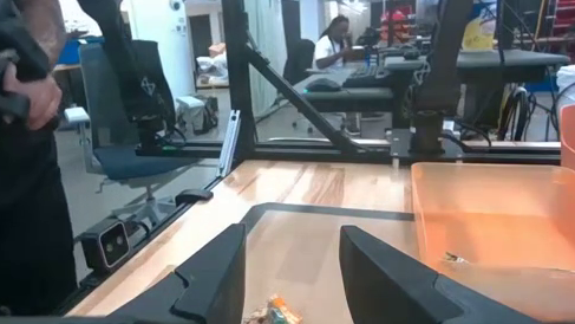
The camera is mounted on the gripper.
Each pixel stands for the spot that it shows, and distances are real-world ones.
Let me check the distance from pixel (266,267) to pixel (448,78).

Approximately 17.9 inches.

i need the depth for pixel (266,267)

Maybe 16.7 inches.

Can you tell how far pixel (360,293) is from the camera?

It's roughly 3.6 inches from the lens.

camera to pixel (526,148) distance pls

29.0 inches or so.

